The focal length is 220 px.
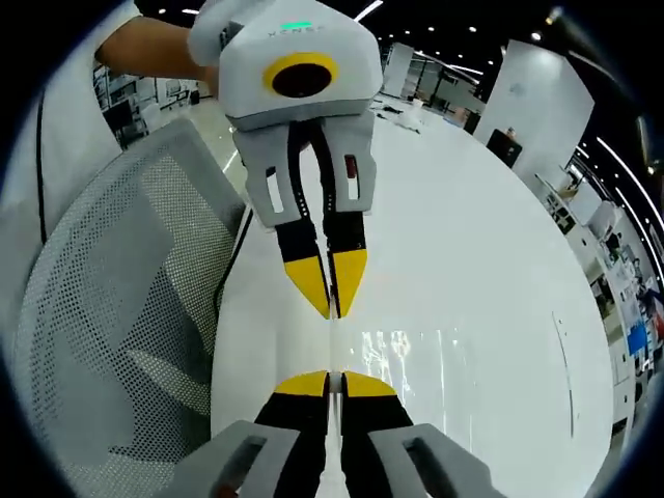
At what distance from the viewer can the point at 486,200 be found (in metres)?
0.461

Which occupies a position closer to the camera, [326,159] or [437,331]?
[326,159]

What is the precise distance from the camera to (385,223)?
1.040 feet

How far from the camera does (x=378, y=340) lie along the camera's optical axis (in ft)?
0.690

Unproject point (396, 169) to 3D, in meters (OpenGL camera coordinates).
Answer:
(0.141, 0.213, -0.436)

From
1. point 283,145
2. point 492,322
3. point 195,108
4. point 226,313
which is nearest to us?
point 283,145

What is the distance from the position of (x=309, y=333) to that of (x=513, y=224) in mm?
580

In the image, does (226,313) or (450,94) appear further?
(450,94)

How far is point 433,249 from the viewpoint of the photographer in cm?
30.4

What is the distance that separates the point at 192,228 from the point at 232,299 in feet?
0.331

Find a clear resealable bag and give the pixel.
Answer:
(399,350)

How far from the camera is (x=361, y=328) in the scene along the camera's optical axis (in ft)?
0.708

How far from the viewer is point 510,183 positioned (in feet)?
2.203

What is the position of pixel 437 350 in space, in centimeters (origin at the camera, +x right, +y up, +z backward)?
(11.6, -9.3, -21.2)

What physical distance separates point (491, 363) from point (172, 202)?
433 mm

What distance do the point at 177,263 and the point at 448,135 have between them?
3.901 ft

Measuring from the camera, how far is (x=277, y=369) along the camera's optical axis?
0.583 feet

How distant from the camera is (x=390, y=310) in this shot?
0.764ft
